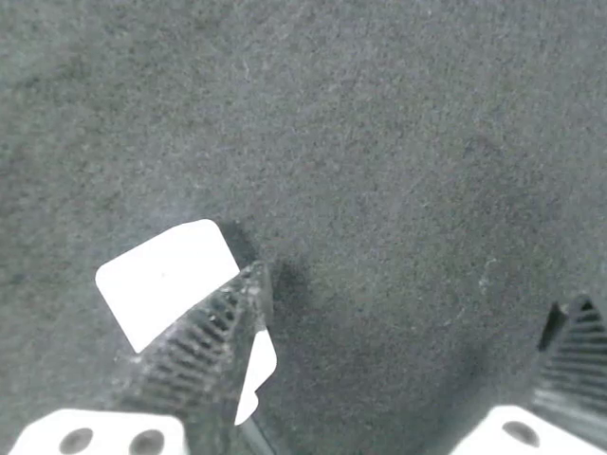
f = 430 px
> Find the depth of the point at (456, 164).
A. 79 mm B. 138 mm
B
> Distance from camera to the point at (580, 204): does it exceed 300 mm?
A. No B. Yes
A
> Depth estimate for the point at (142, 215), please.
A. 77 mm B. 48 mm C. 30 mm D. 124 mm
D
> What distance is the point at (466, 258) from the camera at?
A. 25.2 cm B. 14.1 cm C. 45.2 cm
B
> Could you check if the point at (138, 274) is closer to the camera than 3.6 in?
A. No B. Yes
A
